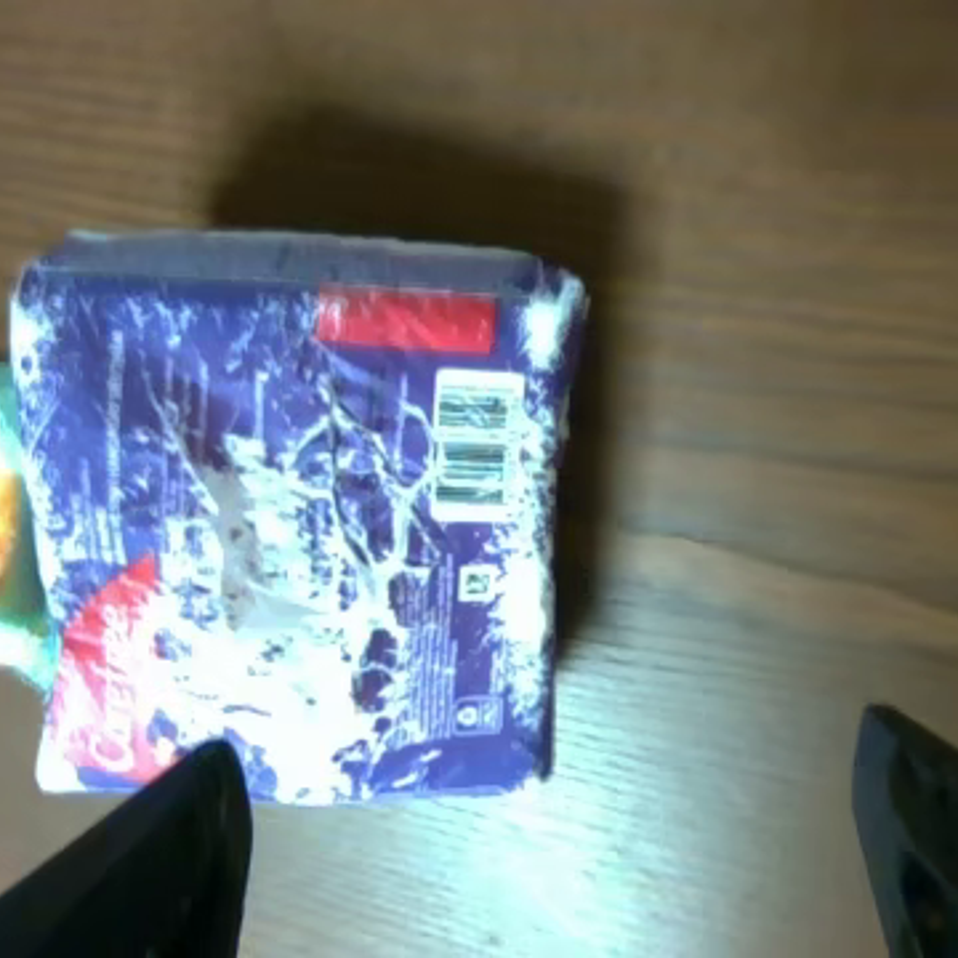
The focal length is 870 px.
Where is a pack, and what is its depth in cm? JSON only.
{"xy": [299, 520], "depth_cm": 18.7}
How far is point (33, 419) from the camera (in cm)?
17.8
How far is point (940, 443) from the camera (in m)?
0.219
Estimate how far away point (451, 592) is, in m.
0.191
